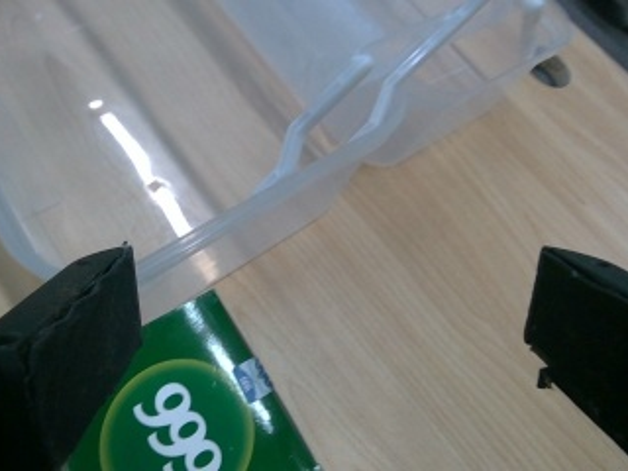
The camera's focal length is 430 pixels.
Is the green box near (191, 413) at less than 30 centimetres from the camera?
Yes
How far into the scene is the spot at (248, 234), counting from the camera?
Its depth is about 26.8 centimetres.
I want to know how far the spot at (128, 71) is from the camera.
Roughly 29.5 centimetres.
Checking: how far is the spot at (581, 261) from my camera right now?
That's 8.1 centimetres.
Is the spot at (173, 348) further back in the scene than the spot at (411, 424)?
No
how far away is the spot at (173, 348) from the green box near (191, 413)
Close to 2.5 centimetres.
